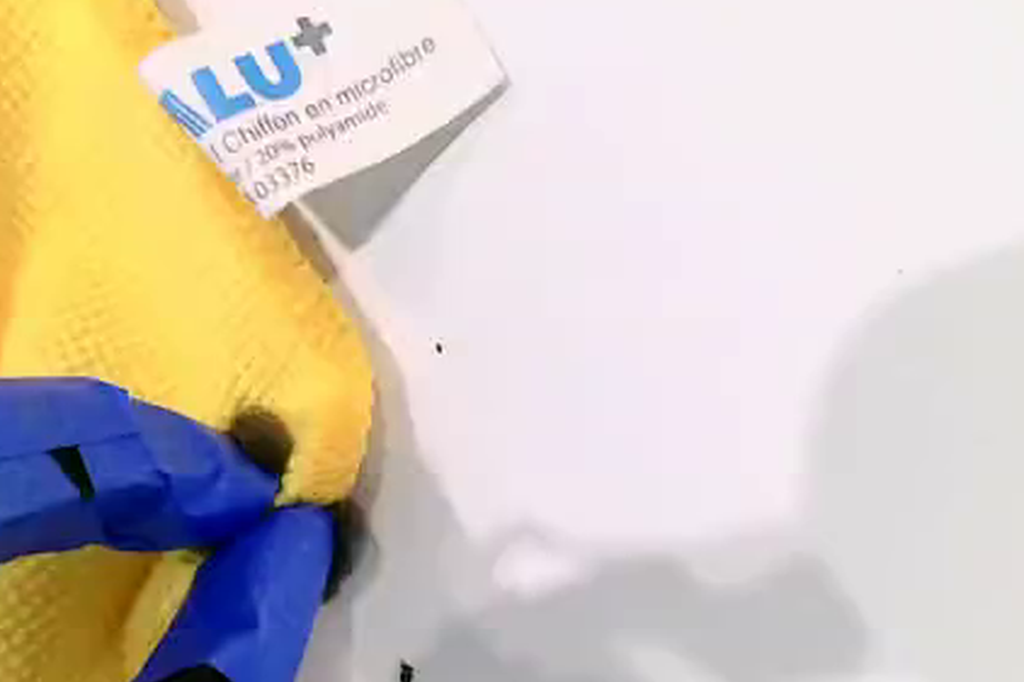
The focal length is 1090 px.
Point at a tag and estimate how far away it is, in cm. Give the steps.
Location: (302, 98)
Edge pixels: (198, 140), (463, 8)
Span in the image = √((463 − 198)² + (140 − 8)²) = 296 px
Physical span ≈ 4.1 cm
Distance = focal length × physical span / span in the image = 1090 × 4.1 / 296 = 15.1 cm
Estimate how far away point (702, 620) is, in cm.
14.4
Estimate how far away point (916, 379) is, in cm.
13.1
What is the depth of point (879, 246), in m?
0.132
